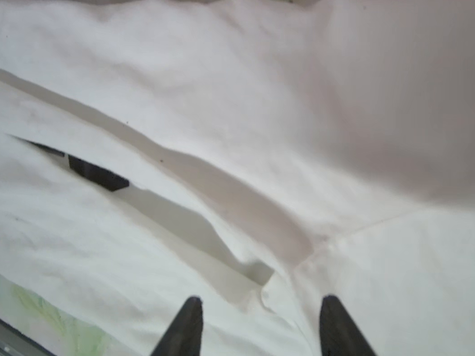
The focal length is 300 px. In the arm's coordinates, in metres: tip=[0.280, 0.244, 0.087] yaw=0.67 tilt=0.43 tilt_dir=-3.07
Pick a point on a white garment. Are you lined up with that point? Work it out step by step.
White garment: at (445, 152)
Spot straight below the gripper: (305, 212)
Offset right in the image ≈ 0.061 m
Offset up in the image ≈ 0.035 m
Image right, in the arm's axes = (cos(yaw), sin(yaw)) = (cos(0.67), sin(0.67)) = (0.784, 0.621)
Image up, in the arm's axes = (-sin(yaw), cos(yaw)) = (-0.621, 0.784)
Move = offset right · image right + offset up · image up = 0.061 · (0.784, 0.621) + 0.035 · (-0.621, 0.784) = (0.026, 0.065) m
Goal = tip + move = (0.280, 0.244) + (0.026, 0.065) = (0.306, 0.309) m
Length of the move = √(0.026² + 0.065²) = 0.070 m
Lined up (within 0.02 m)? 0.070 ≥ 0.02, so no
